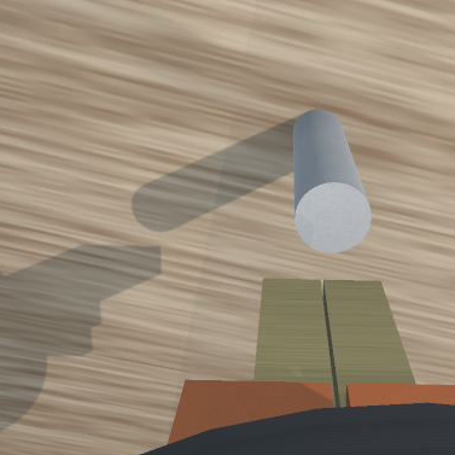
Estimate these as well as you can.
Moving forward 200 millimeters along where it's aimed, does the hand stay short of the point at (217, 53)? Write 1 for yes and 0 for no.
0
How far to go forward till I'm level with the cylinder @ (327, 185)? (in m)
Approximately 0.013 meters.
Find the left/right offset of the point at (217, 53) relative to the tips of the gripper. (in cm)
3.4 centimeters left.
